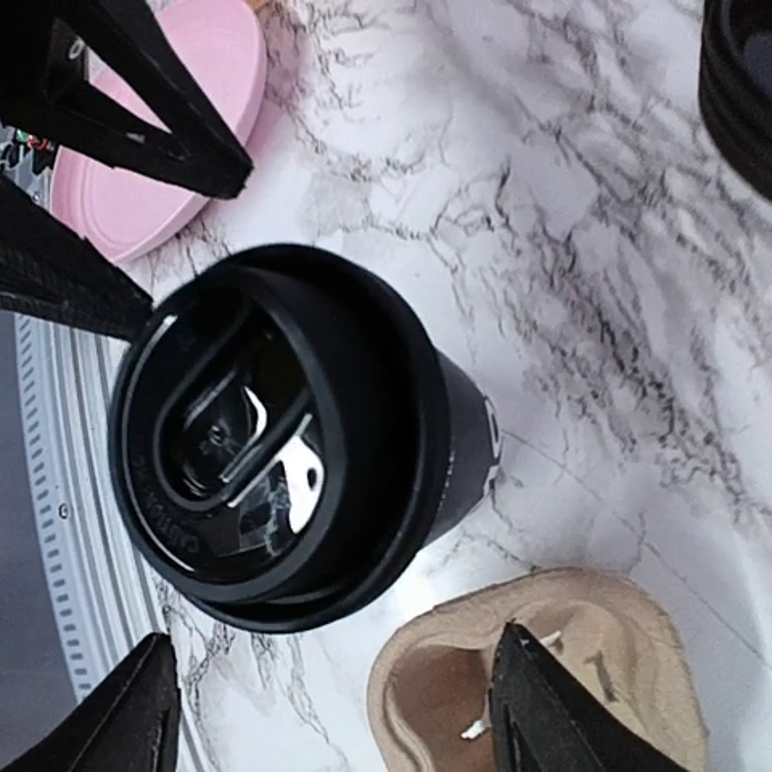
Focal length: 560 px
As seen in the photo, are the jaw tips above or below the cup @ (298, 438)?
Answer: The jaw tips appear below the cup @ (298, 438) in the photo.
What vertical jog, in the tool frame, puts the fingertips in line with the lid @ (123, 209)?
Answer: It's 42 millimeters up in the gripper's frame.
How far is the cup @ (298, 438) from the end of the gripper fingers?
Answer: It measures 43 millimeters.
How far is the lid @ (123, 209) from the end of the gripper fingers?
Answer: It measures 326 millimeters.
